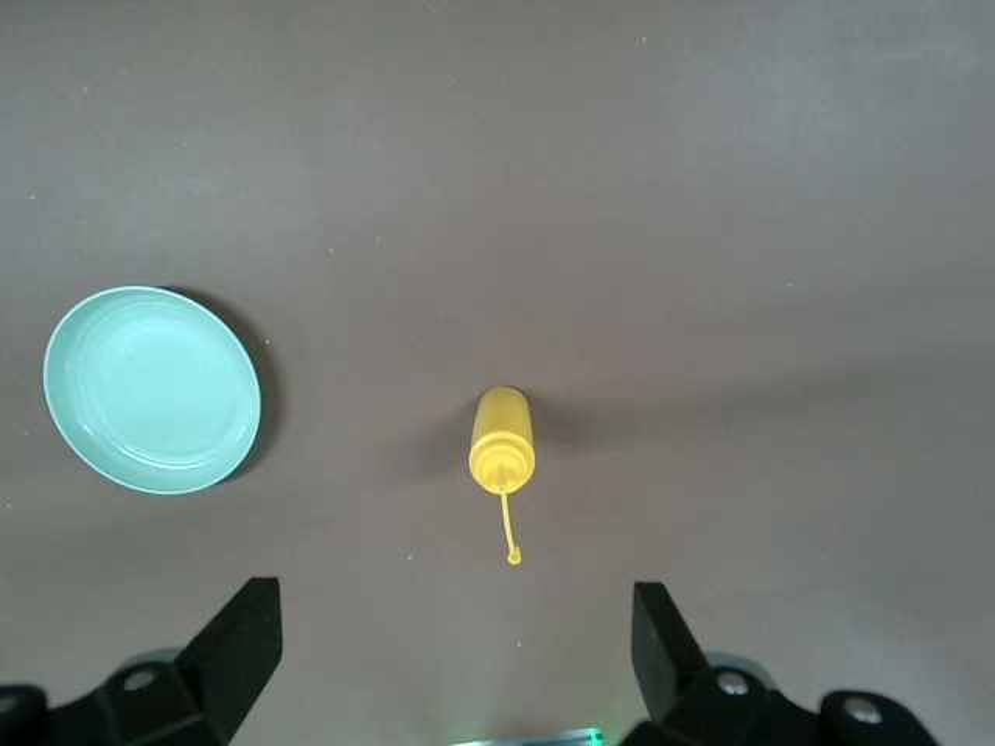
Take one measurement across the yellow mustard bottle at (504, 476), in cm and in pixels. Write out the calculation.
Actual size ≈ 4.2 cm
Endpoints: (473, 476), (532, 476)
Apparent size = 532 - 473 = 59 px
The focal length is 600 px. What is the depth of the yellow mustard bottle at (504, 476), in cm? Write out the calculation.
Depth = focal length · actual size / apparent size = 600 · 4.2 / 59 = 42.7 cm
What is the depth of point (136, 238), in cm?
53.7
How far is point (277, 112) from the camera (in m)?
0.509
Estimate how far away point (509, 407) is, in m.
0.501
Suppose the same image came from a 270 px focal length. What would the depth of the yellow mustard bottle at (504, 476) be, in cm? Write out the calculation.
Depth = focal length · actual size / apparent size = 270 · 4.2 / 59 = 19.2 cm
